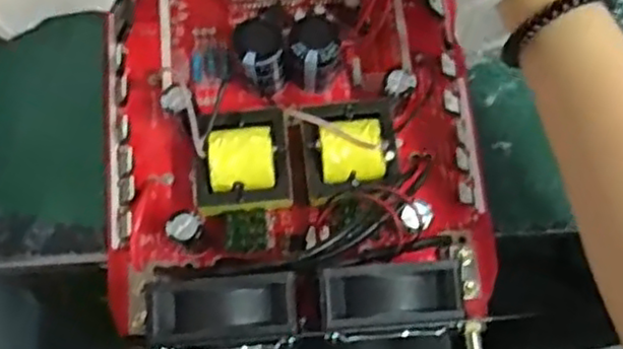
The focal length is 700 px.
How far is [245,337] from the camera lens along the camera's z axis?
0.280 meters

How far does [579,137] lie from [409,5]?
0.157m

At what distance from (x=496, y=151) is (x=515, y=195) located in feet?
0.082

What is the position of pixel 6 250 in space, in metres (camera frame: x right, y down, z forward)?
(-0.146, 0.036, 0.352)

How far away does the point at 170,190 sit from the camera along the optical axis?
356mm

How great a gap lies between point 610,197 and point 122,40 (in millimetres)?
249

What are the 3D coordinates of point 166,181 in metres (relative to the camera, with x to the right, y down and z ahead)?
(-0.072, 0.003, 0.358)

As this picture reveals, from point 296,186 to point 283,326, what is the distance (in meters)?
0.087

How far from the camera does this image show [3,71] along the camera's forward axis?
373 millimetres

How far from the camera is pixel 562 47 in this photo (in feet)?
0.827

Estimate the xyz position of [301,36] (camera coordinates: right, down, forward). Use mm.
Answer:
(-4, -65, 330)

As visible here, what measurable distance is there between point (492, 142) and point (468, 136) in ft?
0.048

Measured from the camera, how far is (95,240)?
35.4 cm

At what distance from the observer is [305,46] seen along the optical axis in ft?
1.076

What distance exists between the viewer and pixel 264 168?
32.3cm

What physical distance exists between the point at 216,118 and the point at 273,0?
0.261ft

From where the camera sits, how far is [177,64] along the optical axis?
0.372 m

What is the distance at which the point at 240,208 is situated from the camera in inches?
12.92
